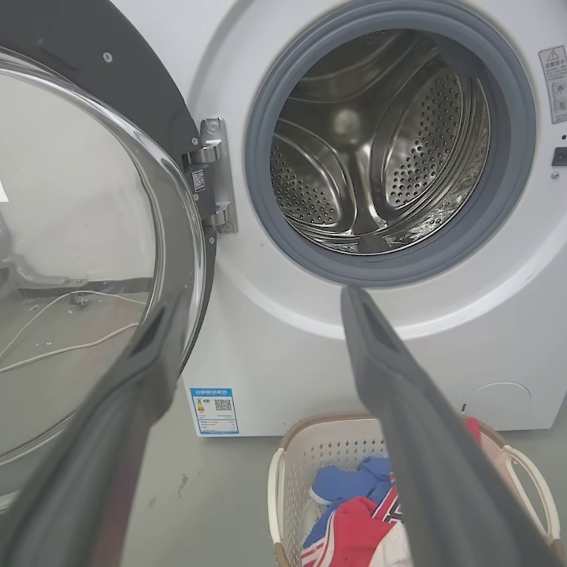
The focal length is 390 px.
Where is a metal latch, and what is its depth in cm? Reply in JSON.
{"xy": [209, 174], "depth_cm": 45.7}
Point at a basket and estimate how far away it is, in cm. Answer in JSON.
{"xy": [332, 439], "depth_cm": 55.8}
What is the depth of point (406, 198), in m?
0.839
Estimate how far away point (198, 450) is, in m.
0.691
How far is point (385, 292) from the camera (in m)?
0.540
